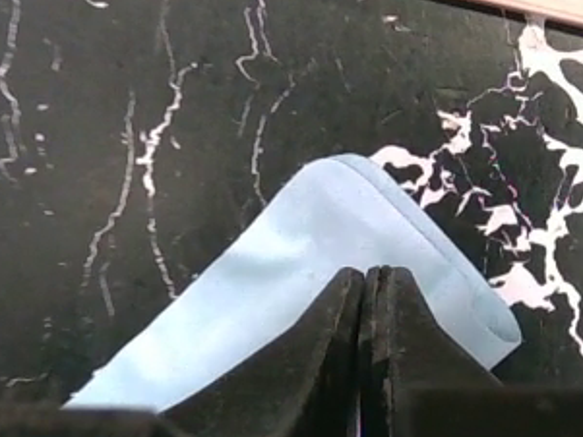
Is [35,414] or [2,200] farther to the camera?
[2,200]

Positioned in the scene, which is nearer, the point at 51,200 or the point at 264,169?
the point at 264,169

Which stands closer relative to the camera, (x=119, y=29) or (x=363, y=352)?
(x=363, y=352)

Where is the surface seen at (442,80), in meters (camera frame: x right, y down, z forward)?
(0.033, -0.031, 0.165)

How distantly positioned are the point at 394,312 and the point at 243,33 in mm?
91

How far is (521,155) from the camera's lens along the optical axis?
0.162 metres

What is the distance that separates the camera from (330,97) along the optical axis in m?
0.174

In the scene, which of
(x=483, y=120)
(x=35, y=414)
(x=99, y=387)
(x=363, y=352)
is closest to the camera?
(x=35, y=414)

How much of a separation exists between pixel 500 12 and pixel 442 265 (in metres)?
0.058

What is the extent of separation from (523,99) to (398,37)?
0.031m

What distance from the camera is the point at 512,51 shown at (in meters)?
0.158

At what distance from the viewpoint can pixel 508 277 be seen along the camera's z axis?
0.550ft

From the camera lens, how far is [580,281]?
0.162m

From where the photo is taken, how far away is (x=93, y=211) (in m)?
0.200

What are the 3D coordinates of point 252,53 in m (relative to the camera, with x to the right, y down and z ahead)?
(-0.008, -0.038, 0.179)

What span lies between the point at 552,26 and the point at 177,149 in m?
0.093

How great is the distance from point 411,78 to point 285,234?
1.88 inches

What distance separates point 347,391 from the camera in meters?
0.089

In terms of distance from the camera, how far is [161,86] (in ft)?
0.616

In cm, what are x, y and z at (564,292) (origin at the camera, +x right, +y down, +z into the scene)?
(6.1, 1.7, 16.4)

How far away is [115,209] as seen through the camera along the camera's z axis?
198 mm

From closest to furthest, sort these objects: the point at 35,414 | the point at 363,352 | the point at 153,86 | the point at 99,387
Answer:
the point at 35,414, the point at 363,352, the point at 153,86, the point at 99,387

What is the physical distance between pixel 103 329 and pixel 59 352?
0.61 inches
